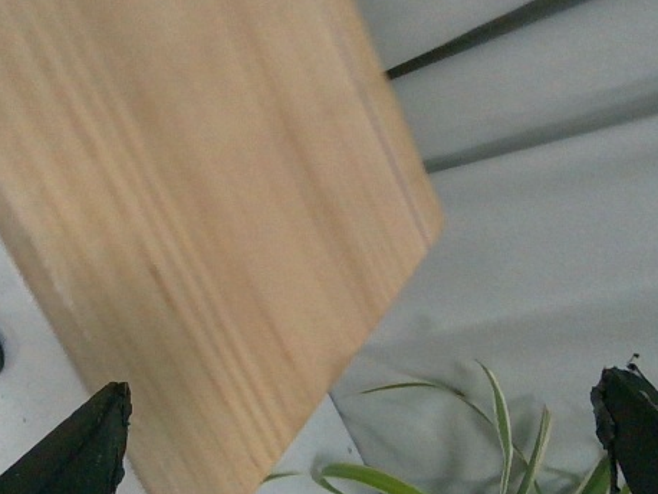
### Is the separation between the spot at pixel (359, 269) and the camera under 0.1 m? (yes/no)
no

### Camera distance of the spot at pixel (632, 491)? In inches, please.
3.7 in

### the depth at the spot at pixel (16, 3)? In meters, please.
0.134 m

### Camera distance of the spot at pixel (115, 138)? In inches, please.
5.8 in

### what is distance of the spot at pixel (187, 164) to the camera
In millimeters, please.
169 mm

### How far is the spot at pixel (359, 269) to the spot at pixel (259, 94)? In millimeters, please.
82 mm

